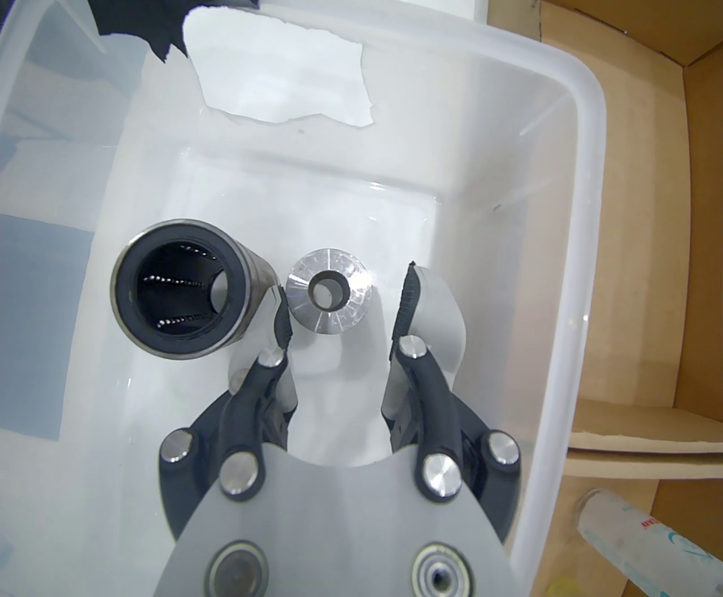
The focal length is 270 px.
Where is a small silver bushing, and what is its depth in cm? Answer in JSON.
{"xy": [327, 311], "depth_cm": 11.9}
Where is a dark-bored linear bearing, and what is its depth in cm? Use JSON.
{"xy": [181, 288], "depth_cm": 12.5}
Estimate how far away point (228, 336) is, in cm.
9.6
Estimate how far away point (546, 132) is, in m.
0.10
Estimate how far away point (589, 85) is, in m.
0.08
